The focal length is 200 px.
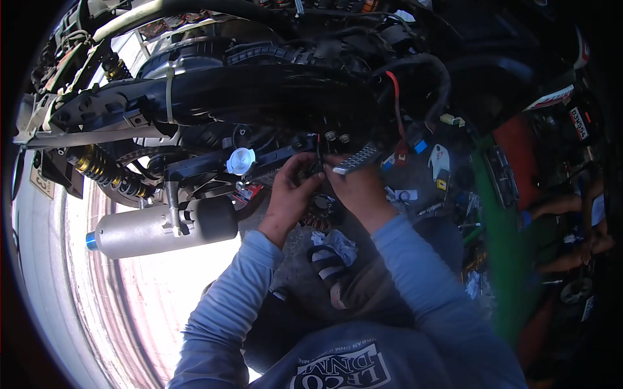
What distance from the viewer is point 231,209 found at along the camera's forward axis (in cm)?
42.7

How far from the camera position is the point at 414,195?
2.477 feet

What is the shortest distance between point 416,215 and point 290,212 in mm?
623

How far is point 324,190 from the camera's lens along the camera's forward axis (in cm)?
39.5

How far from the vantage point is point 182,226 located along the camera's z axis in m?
0.342

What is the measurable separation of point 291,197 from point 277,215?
3.7 centimetres

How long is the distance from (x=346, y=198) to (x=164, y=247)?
394 millimetres

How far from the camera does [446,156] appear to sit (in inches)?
30.94

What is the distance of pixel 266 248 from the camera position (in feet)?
0.948

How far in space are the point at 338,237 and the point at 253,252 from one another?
48.1cm

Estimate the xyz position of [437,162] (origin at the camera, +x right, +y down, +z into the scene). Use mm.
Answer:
(548, -117, 772)

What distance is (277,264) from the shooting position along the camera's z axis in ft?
1.016

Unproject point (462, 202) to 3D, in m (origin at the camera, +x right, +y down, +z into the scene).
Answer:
(0.677, 0.063, 0.740)

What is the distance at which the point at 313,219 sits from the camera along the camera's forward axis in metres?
0.423

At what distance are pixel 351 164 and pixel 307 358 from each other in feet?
0.893

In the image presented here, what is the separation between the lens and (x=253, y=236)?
0.970 feet

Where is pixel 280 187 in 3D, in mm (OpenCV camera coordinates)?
(-58, -2, 324)
